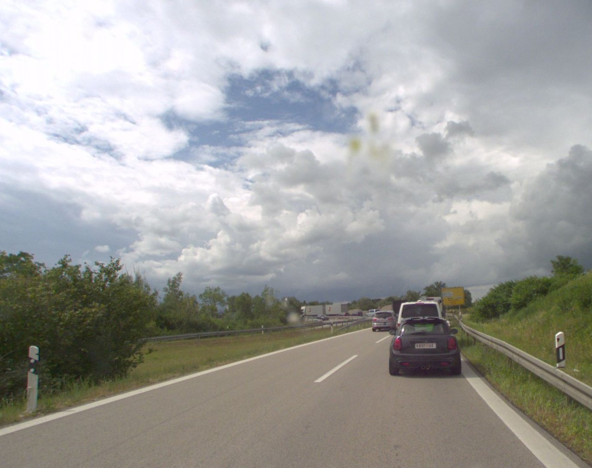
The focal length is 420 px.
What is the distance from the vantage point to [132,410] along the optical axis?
7.20m

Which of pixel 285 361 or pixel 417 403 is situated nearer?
pixel 417 403

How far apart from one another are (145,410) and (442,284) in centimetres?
7423

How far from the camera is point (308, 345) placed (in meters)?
20.3

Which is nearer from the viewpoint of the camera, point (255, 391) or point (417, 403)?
point (417, 403)

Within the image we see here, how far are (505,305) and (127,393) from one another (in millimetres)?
49998

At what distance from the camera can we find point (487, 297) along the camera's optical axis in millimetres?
51301

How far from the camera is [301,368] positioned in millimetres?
11663

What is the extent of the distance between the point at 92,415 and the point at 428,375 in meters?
6.85

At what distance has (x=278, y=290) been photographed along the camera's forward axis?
8029 centimetres

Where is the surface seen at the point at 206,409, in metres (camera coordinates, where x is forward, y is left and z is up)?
(6.98, 1.46, -2.87)

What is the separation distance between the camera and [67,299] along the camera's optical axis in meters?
15.1

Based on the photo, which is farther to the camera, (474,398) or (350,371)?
(350,371)

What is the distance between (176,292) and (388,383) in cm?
6439

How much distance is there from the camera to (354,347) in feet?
59.3

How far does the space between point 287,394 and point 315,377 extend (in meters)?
2.17

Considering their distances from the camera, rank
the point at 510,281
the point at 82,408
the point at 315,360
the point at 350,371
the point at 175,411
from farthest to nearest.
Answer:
the point at 510,281 → the point at 315,360 → the point at 350,371 → the point at 82,408 → the point at 175,411

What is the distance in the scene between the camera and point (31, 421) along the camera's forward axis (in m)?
6.78

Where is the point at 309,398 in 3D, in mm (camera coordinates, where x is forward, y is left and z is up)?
(7331, -254, -2897)

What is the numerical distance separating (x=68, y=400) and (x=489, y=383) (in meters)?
8.16

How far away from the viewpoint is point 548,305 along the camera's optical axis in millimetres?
29993

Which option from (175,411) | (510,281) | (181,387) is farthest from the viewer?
(510,281)

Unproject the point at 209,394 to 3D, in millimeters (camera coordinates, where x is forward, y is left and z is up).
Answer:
(8333, 1678, -3121)
